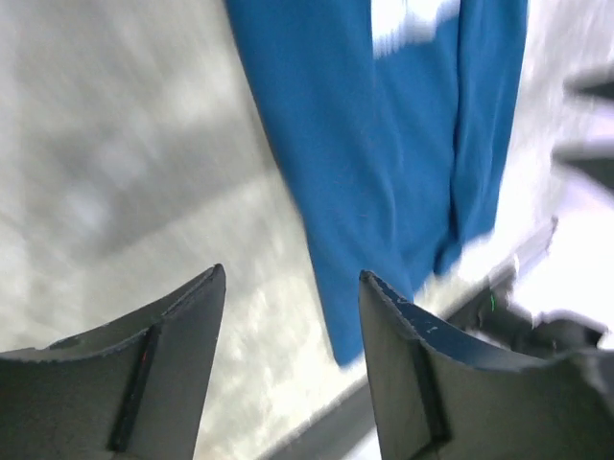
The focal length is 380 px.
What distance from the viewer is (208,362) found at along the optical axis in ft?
0.409

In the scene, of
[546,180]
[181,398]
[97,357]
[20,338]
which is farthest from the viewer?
[546,180]

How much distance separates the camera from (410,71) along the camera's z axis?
238mm

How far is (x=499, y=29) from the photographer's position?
0.935 ft

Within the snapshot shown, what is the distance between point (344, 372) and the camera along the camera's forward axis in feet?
1.180

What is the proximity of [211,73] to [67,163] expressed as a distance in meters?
0.067

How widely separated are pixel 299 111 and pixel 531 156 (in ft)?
1.330

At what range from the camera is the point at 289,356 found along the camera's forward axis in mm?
285

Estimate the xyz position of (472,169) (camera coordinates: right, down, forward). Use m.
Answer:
(0.152, -0.058, 0.341)

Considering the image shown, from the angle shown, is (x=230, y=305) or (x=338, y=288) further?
(x=338, y=288)

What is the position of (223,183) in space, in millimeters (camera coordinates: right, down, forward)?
(-40, -24, 184)

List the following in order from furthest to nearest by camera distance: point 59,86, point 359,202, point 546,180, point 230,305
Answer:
point 546,180, point 359,202, point 230,305, point 59,86

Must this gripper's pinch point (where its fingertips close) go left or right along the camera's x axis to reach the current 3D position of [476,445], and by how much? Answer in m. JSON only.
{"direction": "right", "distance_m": 0.030}

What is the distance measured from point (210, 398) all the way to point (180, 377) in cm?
16.4

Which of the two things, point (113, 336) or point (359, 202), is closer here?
point (113, 336)

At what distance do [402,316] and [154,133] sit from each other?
0.120m

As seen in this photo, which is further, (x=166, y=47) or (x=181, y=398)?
(x=166, y=47)

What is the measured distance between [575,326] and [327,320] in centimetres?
37.4

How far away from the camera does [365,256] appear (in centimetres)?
28.5

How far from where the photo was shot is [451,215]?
353 millimetres

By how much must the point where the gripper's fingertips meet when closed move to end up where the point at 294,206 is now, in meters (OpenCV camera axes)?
(-0.001, -0.033, 0.073)

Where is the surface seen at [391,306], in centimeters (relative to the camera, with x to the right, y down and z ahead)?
(2.4, 2.0, 10.2)

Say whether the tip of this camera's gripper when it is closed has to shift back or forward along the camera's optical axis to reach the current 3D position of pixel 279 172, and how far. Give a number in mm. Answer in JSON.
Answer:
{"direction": "forward", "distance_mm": 55}

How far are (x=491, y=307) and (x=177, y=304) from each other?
53.7cm

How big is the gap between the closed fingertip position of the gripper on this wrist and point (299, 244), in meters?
0.091

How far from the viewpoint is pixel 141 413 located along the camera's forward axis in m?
0.075

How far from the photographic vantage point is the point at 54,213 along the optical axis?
0.140 m
